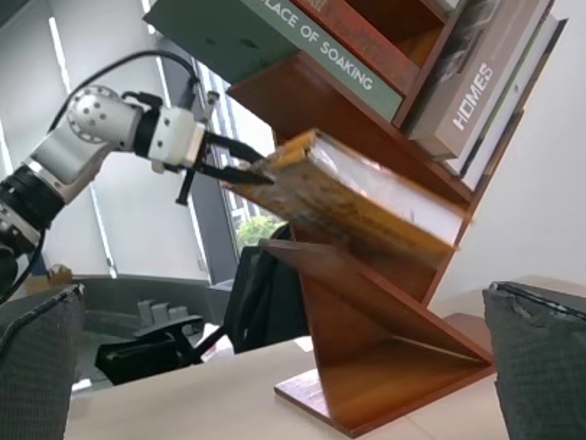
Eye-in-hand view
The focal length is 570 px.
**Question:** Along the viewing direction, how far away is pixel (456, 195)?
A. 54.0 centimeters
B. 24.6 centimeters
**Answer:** A

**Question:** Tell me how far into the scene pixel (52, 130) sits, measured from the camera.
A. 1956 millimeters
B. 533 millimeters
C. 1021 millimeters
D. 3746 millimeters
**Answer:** B

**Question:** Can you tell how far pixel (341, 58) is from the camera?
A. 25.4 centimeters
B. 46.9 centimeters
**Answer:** B

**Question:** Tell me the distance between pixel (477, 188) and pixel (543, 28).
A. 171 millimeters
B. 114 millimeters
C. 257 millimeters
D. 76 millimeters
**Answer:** A

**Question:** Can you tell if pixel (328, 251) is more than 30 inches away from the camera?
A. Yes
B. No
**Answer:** B

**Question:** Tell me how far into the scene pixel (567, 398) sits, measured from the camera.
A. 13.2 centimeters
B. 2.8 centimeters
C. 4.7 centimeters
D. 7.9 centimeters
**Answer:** D

